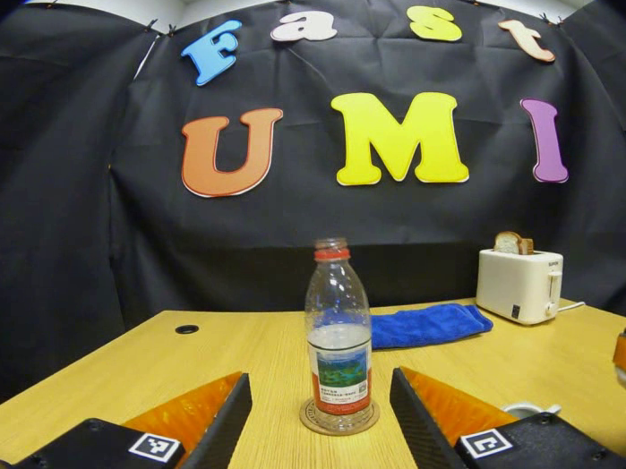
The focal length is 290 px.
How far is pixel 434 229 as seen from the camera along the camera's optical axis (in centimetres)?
62.7

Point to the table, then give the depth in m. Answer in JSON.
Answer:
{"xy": [254, 351], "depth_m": 0.439}

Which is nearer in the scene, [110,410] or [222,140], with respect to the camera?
[110,410]

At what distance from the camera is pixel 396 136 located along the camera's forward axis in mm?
647

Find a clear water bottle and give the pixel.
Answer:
(338, 337)

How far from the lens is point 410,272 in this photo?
25.38 inches

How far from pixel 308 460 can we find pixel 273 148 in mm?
706

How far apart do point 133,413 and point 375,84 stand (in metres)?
0.91

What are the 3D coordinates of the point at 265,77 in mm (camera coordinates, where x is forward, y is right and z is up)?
(717, -144, 532)

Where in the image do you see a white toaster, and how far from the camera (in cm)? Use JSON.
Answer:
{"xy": [519, 285], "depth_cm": 44.0}

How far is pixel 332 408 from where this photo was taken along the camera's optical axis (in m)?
0.23

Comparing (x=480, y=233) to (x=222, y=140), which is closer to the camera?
(x=480, y=233)

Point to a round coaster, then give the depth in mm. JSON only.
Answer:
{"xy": [339, 421], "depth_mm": 227}

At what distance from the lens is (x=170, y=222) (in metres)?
0.69

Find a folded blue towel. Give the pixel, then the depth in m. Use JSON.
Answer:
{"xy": [426, 325], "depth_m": 0.455}

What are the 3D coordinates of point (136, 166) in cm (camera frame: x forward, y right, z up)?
(69.6, -51.5, 23.4)

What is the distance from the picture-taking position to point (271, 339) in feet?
1.61

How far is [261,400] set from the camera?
0.948ft

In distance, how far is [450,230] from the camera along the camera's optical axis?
24.53 inches

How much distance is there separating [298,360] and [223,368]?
0.392 feet

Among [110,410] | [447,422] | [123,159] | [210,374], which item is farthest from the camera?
[123,159]

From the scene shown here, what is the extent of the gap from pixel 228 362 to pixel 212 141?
62.1 cm
